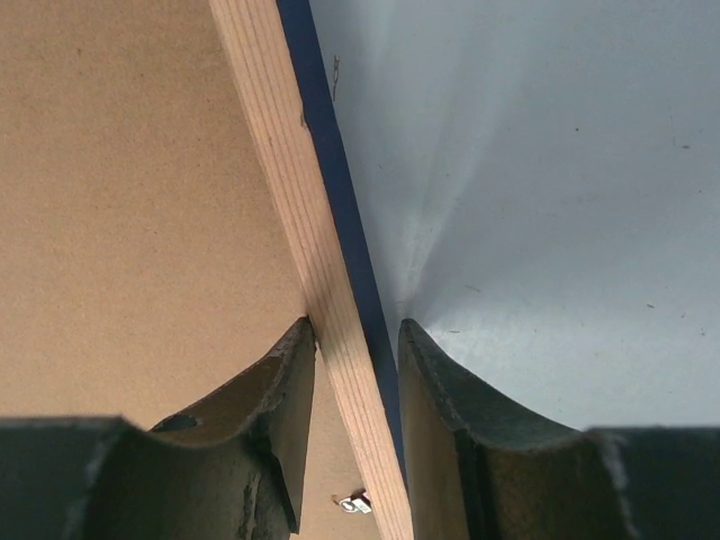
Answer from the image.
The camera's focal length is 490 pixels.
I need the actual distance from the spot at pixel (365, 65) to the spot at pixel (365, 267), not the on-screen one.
5.3 centimetres
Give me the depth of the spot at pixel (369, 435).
16.1 centimetres
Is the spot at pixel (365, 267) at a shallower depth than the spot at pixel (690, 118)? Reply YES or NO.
NO
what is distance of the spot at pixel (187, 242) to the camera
14.8 centimetres
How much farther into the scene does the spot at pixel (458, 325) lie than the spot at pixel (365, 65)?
3.1 centimetres
